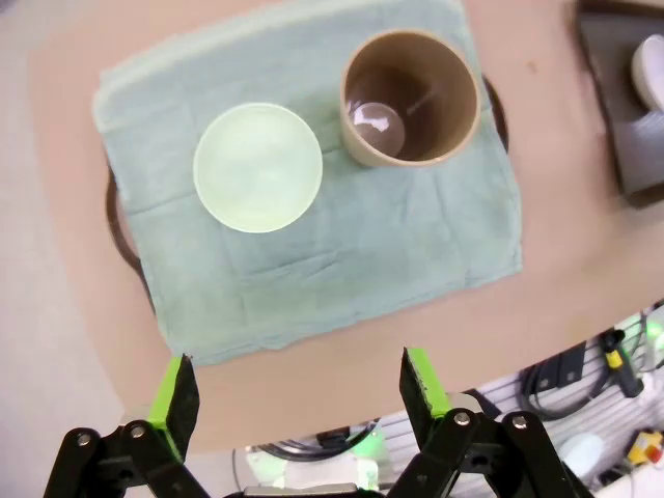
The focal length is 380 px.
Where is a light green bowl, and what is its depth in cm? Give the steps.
Position in the image: (256, 158)
Endpoints: (193, 168), (322, 168)
Size in the image = 322 - 193 = 129 px
Real size ≈ 11.6 cm
Distance from the camera = focal length * real size / size in the image = 380 * 11.6 / 129 = 34.2 cm
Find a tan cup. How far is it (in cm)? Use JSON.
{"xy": [409, 88], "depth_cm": 29.3}
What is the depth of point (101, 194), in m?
0.378
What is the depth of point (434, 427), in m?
0.098
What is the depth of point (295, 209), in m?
0.332
